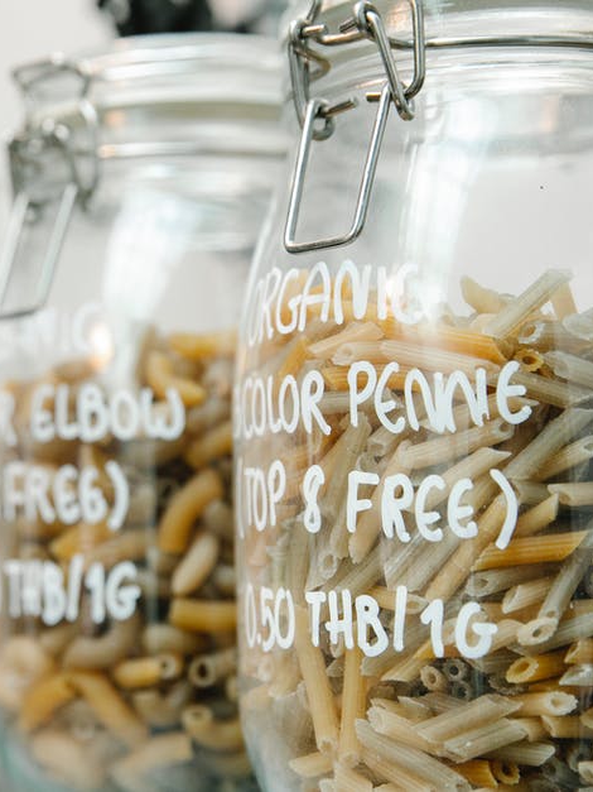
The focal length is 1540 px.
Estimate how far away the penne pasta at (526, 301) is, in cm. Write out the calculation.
Endpoints: (492, 337), (561, 270)
Actual span ≈ 2.4 cm
Span in pixels = sqrt((561 - 492)^2 + (337 - 270)^2) = 96 px
Distance from the camera = focal length * actual span / span in pixels = 1540 * 2.4 / 96 = 38.5 cm
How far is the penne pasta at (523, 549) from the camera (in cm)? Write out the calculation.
Endpoints: (479, 557), (580, 544)
Actual span ≈ 2.5 cm
Span in pixels = sqrt((580 - 479)^2 + (557 - 544)^2) = 102 px
Distance from the camera = focal length * actual span / span in pixels = 1540 * 2.5 / 102 = 37.7 cm
